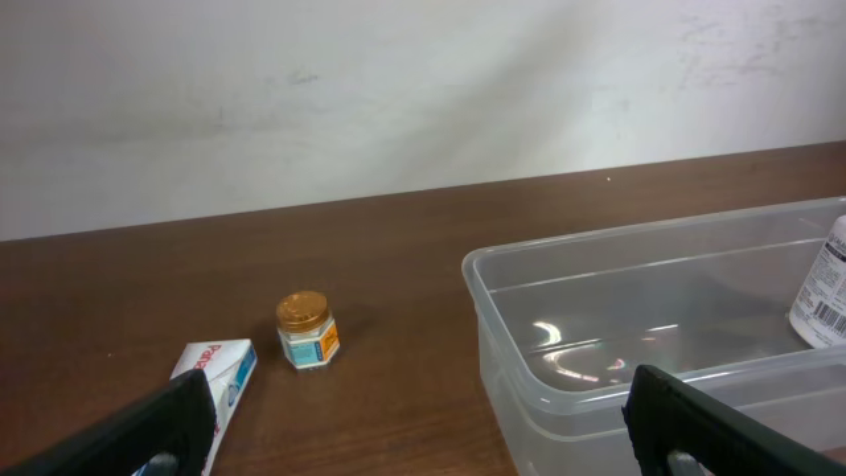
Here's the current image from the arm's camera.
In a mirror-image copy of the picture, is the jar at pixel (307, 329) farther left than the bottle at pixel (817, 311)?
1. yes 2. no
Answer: 2
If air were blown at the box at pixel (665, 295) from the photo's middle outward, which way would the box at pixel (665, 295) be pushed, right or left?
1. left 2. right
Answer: 2
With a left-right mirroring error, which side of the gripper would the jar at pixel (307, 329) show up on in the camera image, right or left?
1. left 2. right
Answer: 2
